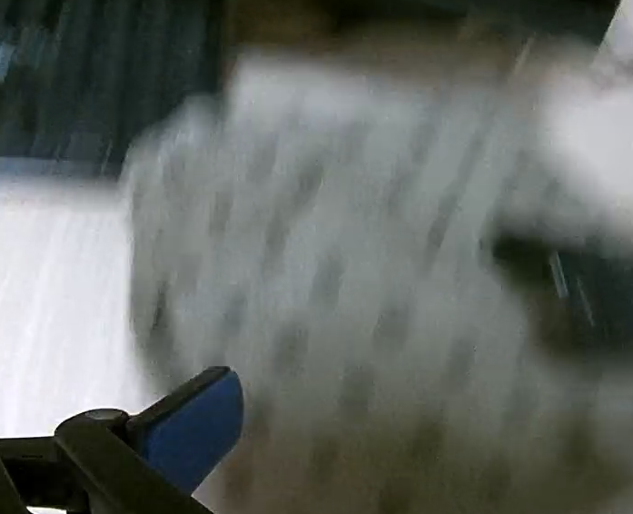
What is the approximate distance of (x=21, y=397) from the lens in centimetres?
22.5

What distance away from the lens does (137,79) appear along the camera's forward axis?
0.300 metres

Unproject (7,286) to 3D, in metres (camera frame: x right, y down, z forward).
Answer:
(-0.125, 0.013, 0.253)

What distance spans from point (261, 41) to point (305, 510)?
0.300 metres

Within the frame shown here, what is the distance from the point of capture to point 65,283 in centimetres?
26.2

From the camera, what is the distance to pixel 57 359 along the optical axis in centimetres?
23.9

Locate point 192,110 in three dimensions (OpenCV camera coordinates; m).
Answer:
(-0.058, -0.066, 0.303)

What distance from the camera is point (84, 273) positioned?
0.267 meters

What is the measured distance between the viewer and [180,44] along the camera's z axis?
12.38 inches

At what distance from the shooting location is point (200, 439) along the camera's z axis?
4.80 inches

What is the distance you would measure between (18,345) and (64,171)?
81 mm

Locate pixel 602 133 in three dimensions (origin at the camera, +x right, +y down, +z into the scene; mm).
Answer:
(207, -90, 458)

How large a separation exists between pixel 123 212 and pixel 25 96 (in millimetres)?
70

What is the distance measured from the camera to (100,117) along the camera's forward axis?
0.289 meters

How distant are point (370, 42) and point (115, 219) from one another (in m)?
0.246

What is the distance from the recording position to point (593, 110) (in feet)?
1.565
